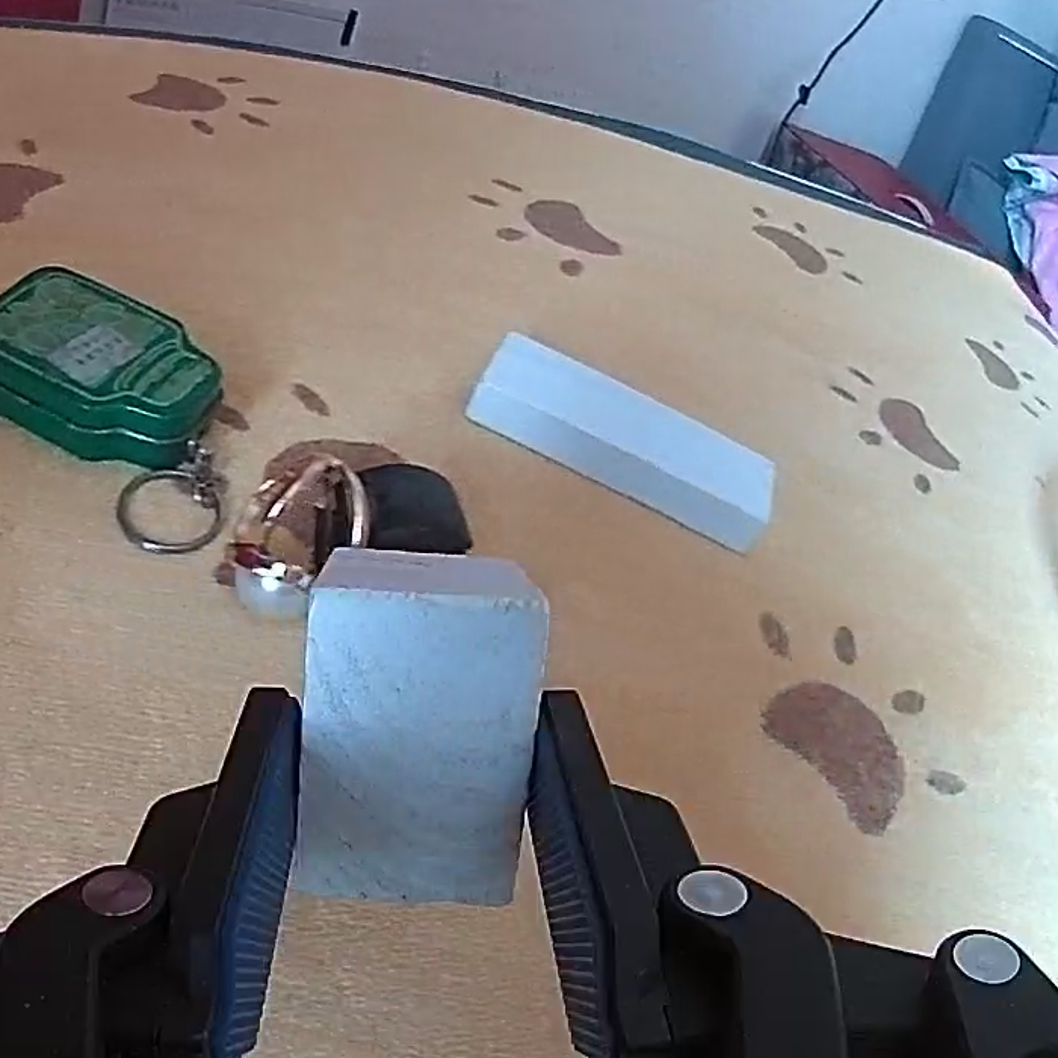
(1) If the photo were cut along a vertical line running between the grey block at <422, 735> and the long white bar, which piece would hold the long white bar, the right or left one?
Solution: right
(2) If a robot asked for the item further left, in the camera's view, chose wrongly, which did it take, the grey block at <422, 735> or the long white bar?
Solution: the long white bar
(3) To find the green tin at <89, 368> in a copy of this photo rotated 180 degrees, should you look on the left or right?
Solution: right
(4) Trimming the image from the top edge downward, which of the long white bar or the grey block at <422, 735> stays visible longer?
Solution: the grey block
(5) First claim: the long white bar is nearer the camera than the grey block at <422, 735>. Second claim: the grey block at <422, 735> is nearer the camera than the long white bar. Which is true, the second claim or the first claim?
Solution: the second claim
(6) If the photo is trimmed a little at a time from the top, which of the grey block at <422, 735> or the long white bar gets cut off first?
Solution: the long white bar
